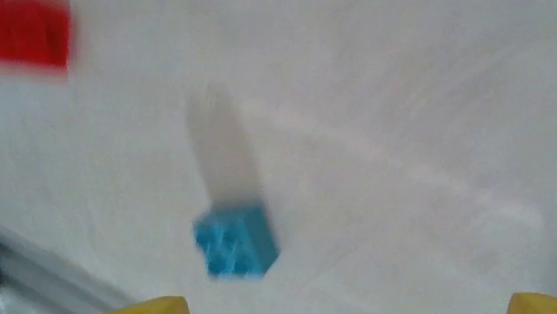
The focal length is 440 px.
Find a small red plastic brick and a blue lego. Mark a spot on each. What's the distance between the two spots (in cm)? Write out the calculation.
Small red plastic brick: pixel (30, 23), depth ≈ 20.3 cm
Blue lego: pixel (232, 235), depth ≈ 21.0 cm
Offset in the image plane ≈ 13.7 cm
Depth offset = 21.0 - 20.3 = 0.7 cm
Total distance = √(offset in the image plane² + depth offset²) = √(13.7² + 0.7²) = 13.7 cm
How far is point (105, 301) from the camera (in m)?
0.29
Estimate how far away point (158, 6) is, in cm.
19.4
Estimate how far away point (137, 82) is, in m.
0.21
